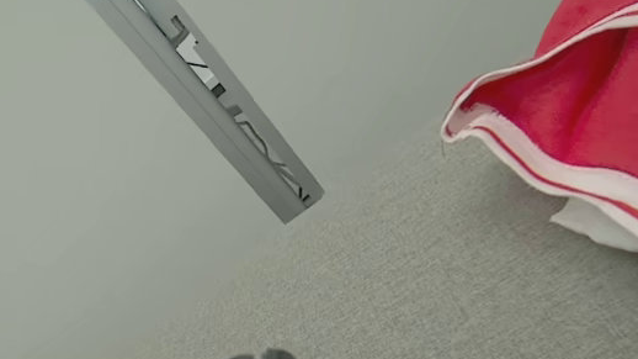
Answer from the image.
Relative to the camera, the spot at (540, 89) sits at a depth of 0.256 meters.
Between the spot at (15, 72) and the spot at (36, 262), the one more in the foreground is the spot at (15, 72).
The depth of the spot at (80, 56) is 0.614 meters.
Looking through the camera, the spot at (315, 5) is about 0.642 meters away.
